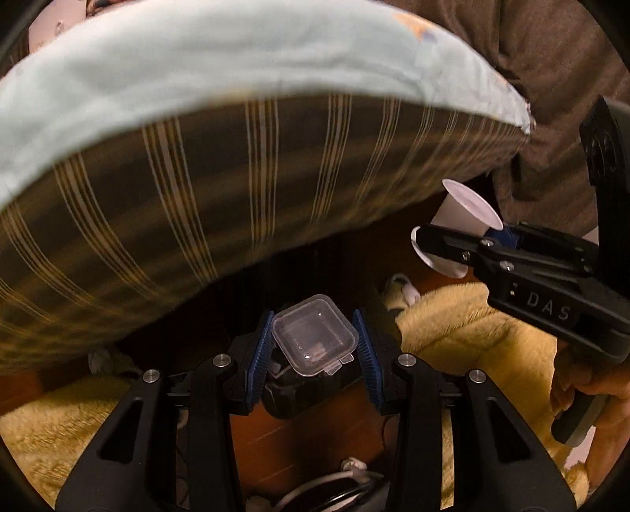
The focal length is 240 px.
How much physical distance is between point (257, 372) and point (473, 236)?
11.5 centimetres

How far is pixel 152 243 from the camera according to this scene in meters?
0.095

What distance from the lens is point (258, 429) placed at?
1.222 ft

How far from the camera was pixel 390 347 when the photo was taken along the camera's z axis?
85 mm

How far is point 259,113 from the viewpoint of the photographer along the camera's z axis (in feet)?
0.266

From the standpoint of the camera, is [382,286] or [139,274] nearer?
[139,274]

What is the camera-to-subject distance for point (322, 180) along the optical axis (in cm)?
13.4

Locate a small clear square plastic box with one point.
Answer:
[315, 339]

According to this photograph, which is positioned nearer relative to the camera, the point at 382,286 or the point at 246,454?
the point at 246,454

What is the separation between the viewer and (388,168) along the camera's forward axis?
0.536ft

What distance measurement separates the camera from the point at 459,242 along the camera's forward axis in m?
0.108

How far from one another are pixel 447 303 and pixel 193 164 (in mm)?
363

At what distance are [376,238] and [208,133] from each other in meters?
0.574

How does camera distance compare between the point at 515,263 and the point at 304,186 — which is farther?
the point at 304,186

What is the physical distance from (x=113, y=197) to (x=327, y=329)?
0.370 ft

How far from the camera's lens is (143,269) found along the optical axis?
4.09 inches

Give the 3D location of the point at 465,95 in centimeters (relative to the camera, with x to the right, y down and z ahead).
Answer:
(12.7, -13.4, 14.3)

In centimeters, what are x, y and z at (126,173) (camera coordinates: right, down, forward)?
(-6.8, -2.9, 6.4)
